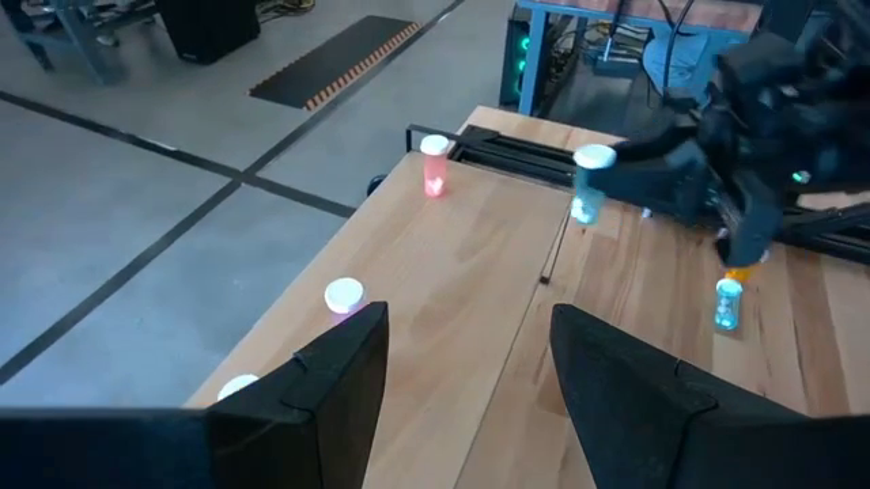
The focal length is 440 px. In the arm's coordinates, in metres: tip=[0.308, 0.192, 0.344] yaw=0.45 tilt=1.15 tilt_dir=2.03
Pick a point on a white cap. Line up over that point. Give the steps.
White cap: pixel (593, 155)
Going straight down, the gripper lands: below the image
Error right in the image ≈ 0.105 m
Error up in the image ≈ 0.225 m
Image right, in the arm's axes = (cos(yaw), sin(yaw)) = (cos(0.45), sin(0.45)) = (0.900, 0.435)
Image up, in the arm's axes = (-sin(yaw), cos(yaw)) = (-0.435, 0.900)
Move = error right × image right + error up × image up = 0.105 × (0.900, 0.435) + 0.225 × (-0.435, 0.900) = (-0.003, 0.248) m
Goal = tip + move = (0.308, 0.192) + (-0.003, 0.248) = (0.305, 0.440) m
Distance to move = √((-0.003)² + 0.248²) = 0.248 m
Lined up before the move (within 0.02 m)? 0.248 ≥ 0.02, so no
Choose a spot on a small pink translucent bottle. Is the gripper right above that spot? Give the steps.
Small pink translucent bottle: pixel (432, 144)
Going straight down, the gripper lands: below the image
Error right in the image ≈ -0.019 m
Error up in the image ≈ 0.326 m
Image right, in the arm's axes = (cos(yaw), sin(yaw)) = (cos(0.45), sin(0.45)) = (0.900, 0.435)
Image up, in the arm's axes = (-sin(yaw), cos(yaw)) = (-0.435, 0.900)
Move = error right × image right + error up × image up = -0.019 × (0.900, 0.435) + 0.326 × (-0.435, 0.900) = (-0.159, 0.285) m
Goal = tip + move = (0.308, 0.192) + (-0.159, 0.285) = (0.149, 0.477) m
Distance to move = √((-0.159)² + 0.285²) = 0.326 m
Lined up (within 0.02 m)? 0.326 ≥ 0.02, so no
